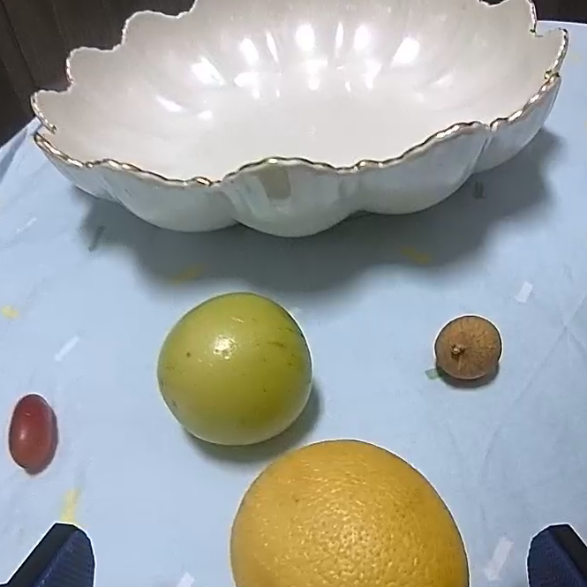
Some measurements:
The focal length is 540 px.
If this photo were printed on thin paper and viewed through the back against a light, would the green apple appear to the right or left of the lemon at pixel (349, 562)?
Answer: Right
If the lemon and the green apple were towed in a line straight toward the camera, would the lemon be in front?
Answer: Yes
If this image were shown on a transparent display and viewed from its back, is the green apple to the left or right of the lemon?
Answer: Right
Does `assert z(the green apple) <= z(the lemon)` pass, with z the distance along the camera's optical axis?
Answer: No
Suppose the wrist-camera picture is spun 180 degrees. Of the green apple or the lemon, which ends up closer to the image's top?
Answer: The lemon
